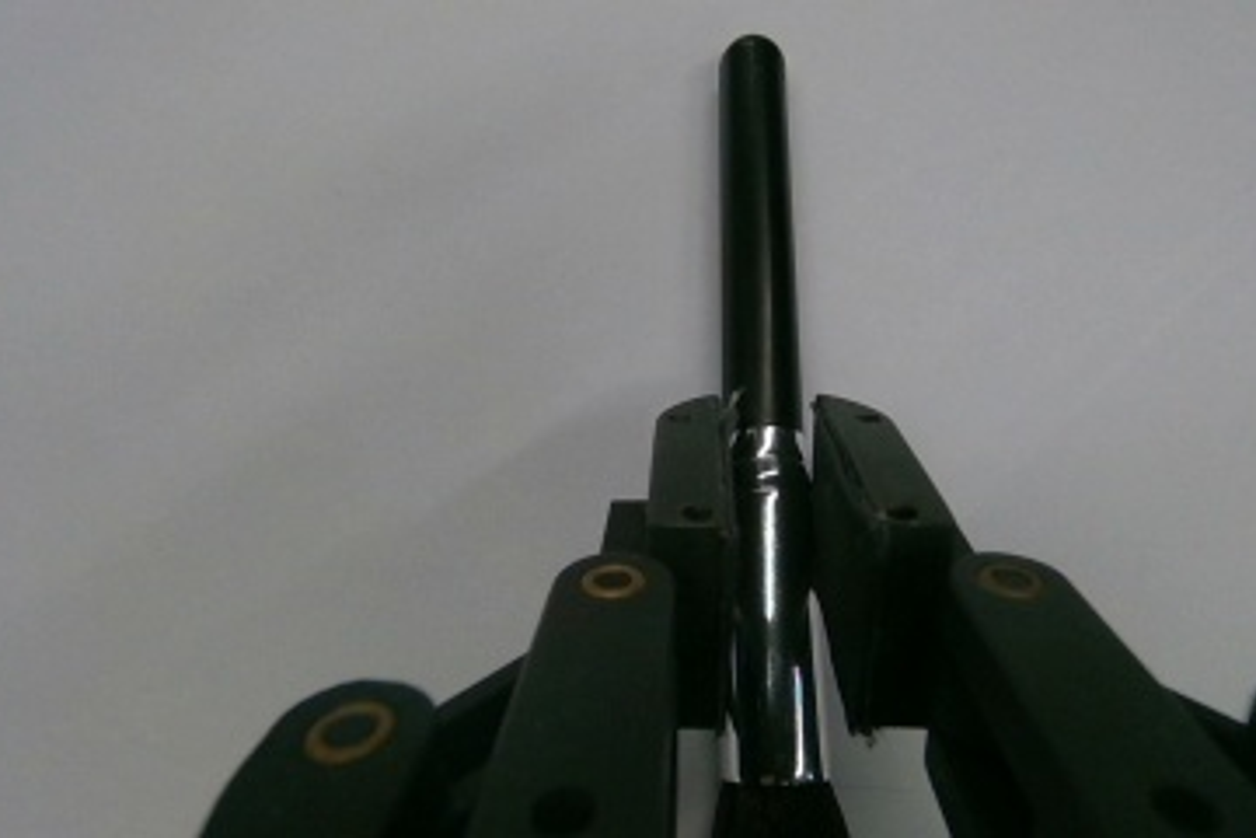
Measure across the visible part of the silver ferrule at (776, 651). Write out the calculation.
Physical size: about 4.0 cm
Endpoints: (776, 427), (776, 783)
Size in the image = 783 - 427 = 356 px
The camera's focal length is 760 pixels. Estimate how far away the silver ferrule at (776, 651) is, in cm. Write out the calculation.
Distance from the camera = focal length * physical size / size in the image = 760 * 4.0 / 356 = 8.5 cm
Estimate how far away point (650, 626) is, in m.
0.06
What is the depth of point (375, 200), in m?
0.13
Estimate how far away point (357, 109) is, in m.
0.14
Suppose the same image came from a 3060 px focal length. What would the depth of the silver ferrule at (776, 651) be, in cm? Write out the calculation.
Distance from the camera = focal length * physical size / size in the image = 3060 * 4.0 / 356 = 34.4 cm
